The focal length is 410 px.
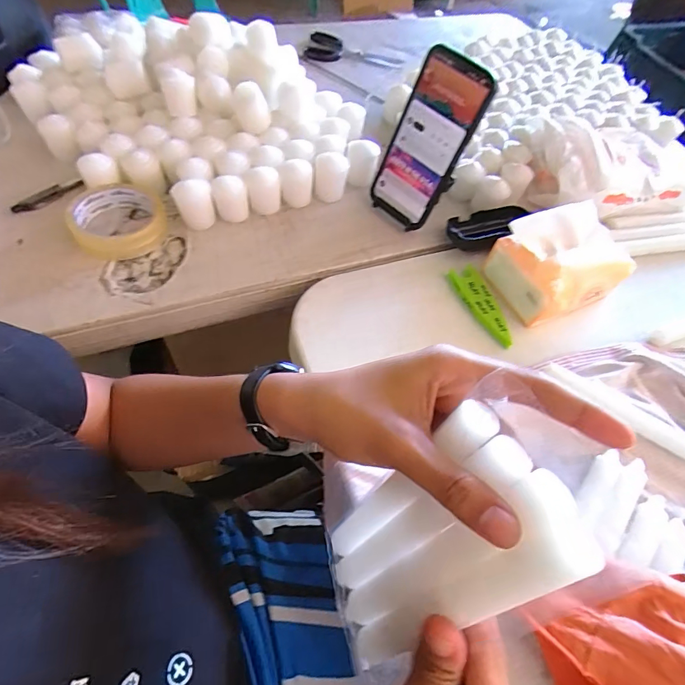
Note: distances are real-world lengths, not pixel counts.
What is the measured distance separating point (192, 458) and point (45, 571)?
0.420 ft

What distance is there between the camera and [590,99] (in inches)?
25.12

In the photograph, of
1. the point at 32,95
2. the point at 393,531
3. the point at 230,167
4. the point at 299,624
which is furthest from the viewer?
the point at 32,95

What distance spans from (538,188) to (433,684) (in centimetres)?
55.9

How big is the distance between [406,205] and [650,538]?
15.24 inches

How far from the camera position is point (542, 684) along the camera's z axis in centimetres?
27.5

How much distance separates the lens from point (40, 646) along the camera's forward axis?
0.18 meters

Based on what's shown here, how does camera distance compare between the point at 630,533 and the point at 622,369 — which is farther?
the point at 622,369

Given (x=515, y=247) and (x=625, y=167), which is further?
(x=625, y=167)

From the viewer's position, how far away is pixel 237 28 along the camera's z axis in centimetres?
58.1

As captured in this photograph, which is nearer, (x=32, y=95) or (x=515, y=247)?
(x=515, y=247)

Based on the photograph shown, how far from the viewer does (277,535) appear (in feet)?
1.49

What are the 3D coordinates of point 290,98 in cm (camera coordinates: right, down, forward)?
(-6.6, -31.0, 52.0)

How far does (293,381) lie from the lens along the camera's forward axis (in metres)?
0.23

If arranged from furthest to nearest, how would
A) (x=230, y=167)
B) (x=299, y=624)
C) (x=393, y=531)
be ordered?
1. (x=230, y=167)
2. (x=299, y=624)
3. (x=393, y=531)

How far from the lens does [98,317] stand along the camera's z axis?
389 mm

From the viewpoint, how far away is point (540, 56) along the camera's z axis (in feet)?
2.37

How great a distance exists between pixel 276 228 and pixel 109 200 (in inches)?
7.35

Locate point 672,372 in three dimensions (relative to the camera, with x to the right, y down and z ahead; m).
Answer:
(0.325, 0.030, 0.404)

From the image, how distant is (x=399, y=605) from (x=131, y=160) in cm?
49.3

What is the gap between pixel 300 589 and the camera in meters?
0.41

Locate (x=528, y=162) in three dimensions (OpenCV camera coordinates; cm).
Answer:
(23.9, -23.3, 52.9)

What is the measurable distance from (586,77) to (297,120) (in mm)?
510
